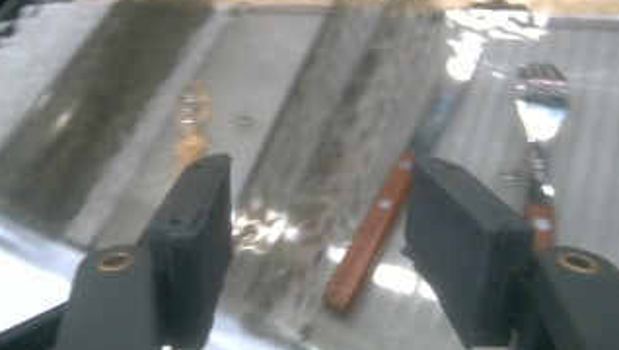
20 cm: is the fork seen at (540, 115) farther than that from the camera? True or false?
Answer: true
